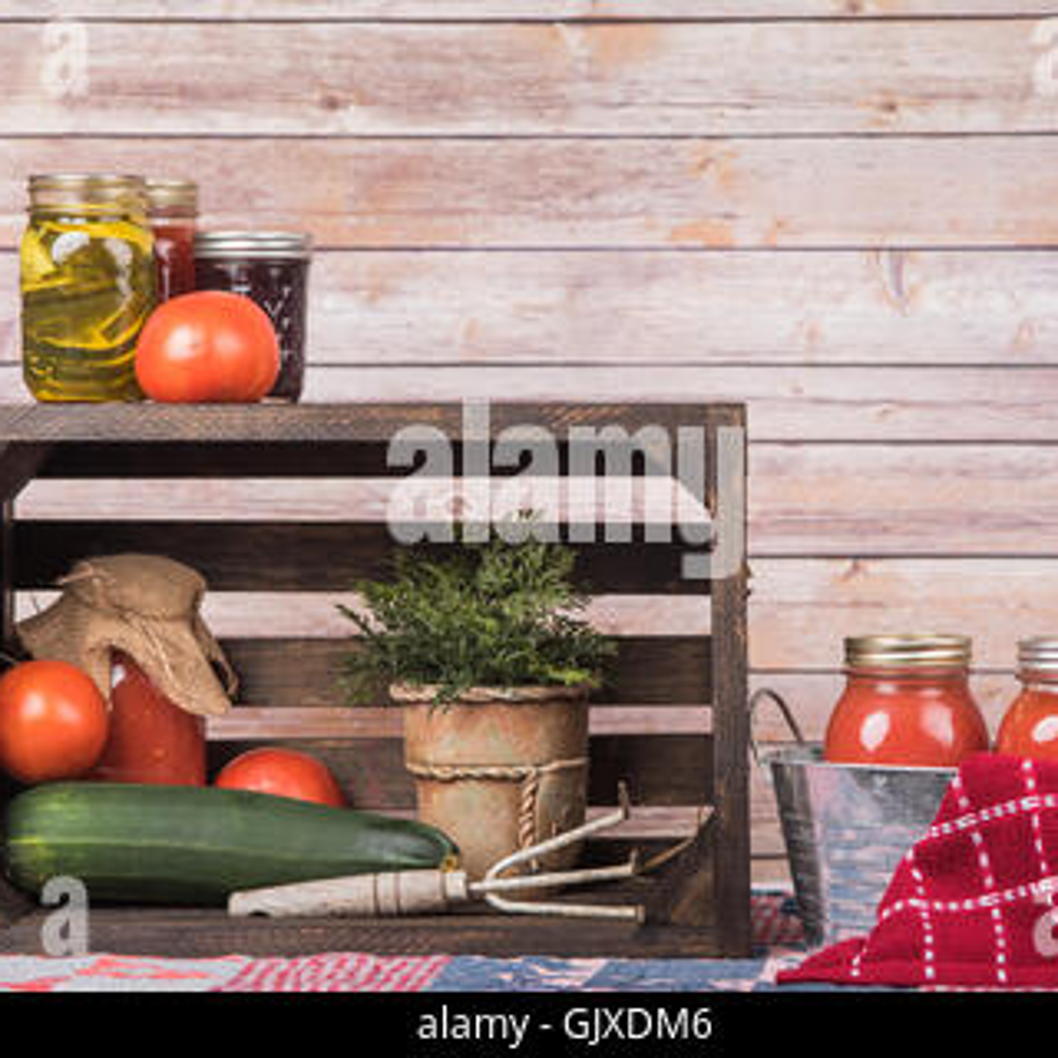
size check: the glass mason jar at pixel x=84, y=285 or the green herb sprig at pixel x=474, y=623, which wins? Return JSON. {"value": "green herb sprig"}
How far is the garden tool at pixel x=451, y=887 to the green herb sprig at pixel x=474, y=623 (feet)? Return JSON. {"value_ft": 0.5}
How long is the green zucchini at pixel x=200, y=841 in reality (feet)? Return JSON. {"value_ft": 0.8}
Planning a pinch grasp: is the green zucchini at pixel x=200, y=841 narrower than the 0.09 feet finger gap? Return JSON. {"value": false}
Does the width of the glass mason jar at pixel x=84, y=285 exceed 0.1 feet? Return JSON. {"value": true}
